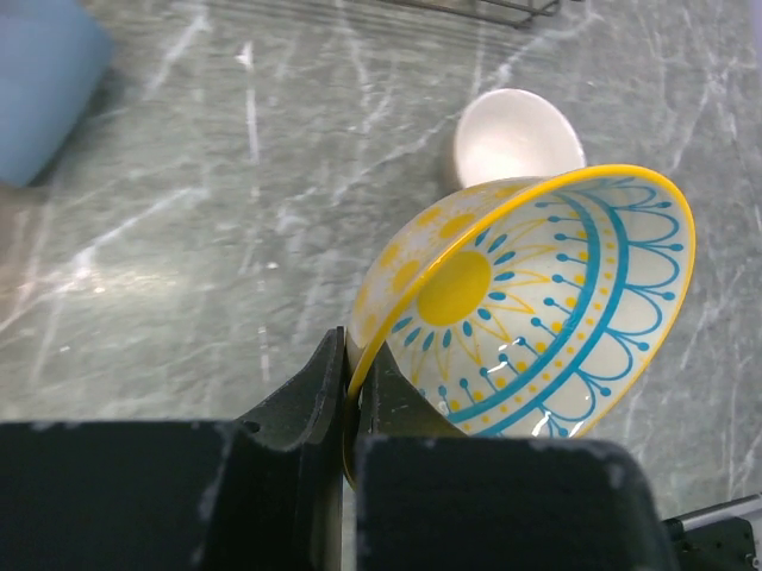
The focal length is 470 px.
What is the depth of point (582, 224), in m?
0.158
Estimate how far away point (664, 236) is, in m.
0.147
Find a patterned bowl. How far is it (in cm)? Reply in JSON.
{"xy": [525, 297], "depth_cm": 18.2}
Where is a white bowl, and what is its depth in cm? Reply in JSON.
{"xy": [512, 136], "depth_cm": 38.0}
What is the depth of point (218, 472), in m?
0.035
